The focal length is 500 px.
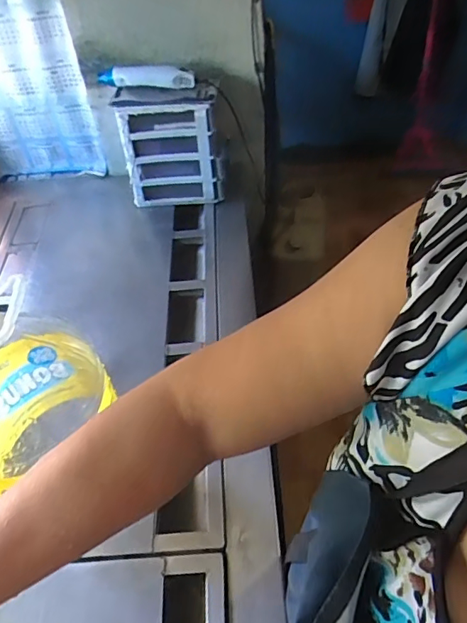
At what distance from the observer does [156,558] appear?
72.3cm

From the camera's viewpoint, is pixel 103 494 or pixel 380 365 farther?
pixel 103 494

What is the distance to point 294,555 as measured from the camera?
544 millimetres

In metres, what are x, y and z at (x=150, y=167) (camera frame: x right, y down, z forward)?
(-0.206, -0.359, 1.245)

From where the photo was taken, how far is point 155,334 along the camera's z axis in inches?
43.66

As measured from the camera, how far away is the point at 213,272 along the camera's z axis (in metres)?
1.110

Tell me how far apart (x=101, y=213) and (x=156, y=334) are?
452mm

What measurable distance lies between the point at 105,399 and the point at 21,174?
1063 mm

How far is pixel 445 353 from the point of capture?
0.238m

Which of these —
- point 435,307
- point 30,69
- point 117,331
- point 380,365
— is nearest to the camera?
point 435,307

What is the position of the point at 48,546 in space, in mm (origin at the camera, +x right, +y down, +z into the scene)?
(-120, 152, 323)

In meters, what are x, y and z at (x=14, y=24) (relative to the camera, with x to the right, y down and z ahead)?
(-0.503, -0.659, 1.145)

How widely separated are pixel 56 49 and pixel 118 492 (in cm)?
117.8

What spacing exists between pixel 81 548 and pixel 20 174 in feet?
4.409

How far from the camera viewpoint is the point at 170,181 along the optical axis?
1281 mm

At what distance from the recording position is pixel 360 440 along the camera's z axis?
1.020 feet

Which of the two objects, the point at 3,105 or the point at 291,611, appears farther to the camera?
the point at 3,105

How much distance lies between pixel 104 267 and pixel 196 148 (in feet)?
1.218

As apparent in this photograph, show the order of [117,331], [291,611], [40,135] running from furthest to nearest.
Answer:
[40,135] → [117,331] → [291,611]

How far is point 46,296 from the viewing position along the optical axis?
1129mm

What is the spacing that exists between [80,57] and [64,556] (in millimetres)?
1155

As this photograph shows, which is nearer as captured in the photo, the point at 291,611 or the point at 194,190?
the point at 291,611

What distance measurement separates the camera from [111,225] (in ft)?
4.396
